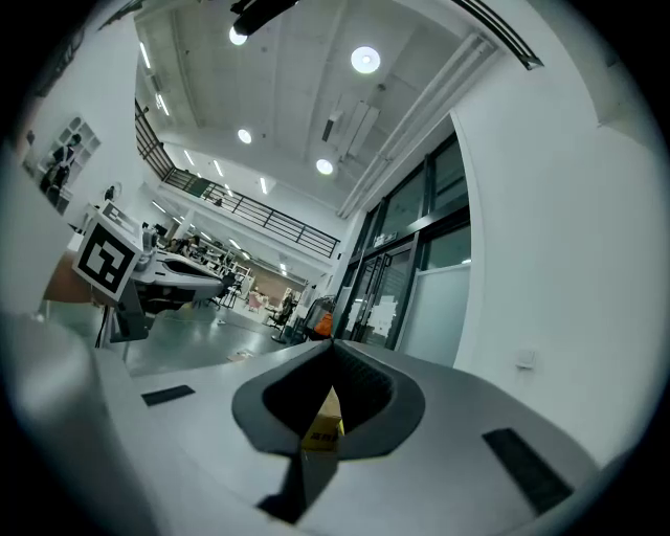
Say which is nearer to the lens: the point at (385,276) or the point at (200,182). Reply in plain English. Of the point at (385,276) and the point at (200,182), the lower depth value goes to the point at (385,276).
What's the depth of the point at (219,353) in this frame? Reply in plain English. The point at (219,353) has a depth from the camera of 172 cm.
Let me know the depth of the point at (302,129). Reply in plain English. Seen from the camera, the point at (302,129) lies at a depth of 388 cm.
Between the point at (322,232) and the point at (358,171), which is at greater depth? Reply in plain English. Measured from the camera, the farther of the point at (322,232) and the point at (358,171) is the point at (322,232).
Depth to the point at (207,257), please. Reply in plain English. The z-distance from the camera to the point at (207,257) is 431 cm.
